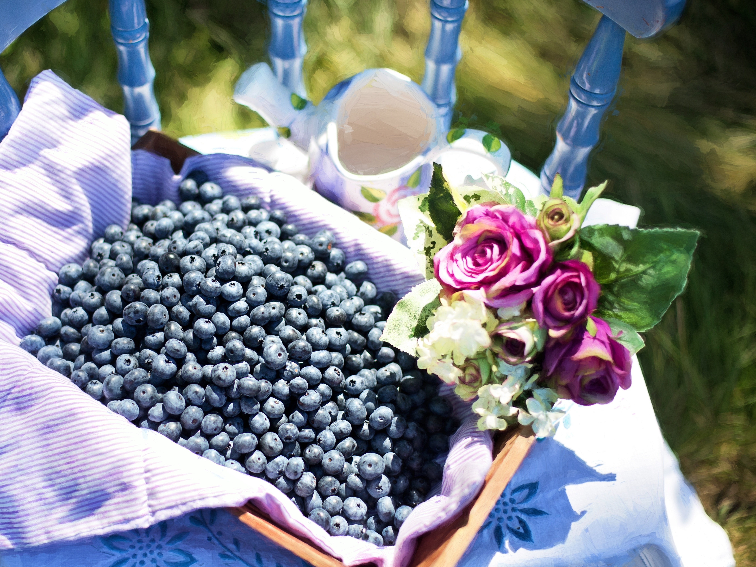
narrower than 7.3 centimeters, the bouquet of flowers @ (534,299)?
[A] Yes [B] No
B
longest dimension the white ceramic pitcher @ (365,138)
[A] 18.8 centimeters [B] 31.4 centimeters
A
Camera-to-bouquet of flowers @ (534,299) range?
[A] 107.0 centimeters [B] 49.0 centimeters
B
